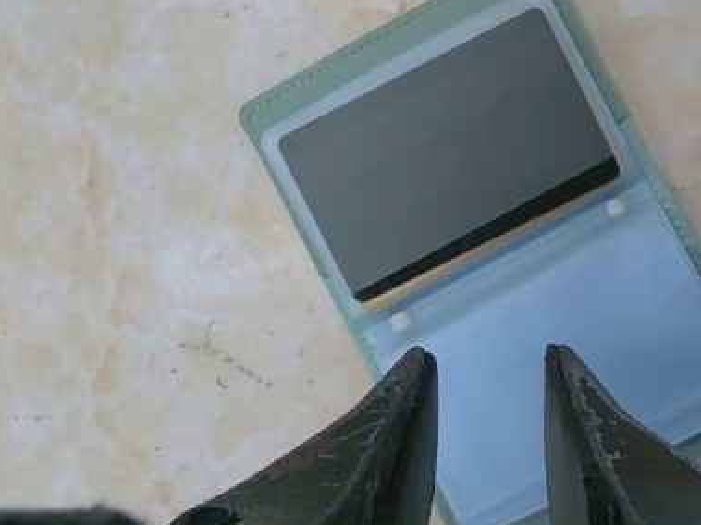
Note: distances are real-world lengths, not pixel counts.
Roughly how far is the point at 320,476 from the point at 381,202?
0.495 ft

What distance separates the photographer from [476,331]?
22.9 centimetres

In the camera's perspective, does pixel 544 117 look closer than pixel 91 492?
Yes

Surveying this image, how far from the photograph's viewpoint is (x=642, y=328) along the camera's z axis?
21.5 centimetres

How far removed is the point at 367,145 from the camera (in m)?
0.23

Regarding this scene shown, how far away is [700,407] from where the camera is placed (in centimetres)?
21.0

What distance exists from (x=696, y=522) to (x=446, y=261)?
0.538 ft

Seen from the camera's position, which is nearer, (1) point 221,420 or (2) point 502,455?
(2) point 502,455

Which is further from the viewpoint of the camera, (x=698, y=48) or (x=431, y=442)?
(x=698, y=48)

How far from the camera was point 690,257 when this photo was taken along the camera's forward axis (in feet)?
0.71

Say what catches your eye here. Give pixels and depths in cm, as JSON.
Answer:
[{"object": "card holder", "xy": [513, 241], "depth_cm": 22.5}]

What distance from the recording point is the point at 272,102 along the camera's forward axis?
0.25 metres

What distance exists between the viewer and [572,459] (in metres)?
0.10

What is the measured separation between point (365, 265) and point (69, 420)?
11.1cm

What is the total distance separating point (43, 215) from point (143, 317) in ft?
0.15

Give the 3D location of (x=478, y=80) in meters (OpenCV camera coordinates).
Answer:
(0.037, -0.052, 0.225)

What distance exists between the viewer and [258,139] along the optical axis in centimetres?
25.2

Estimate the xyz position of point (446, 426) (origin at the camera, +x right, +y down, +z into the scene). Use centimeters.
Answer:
(2.8, 4.7, 23.2)
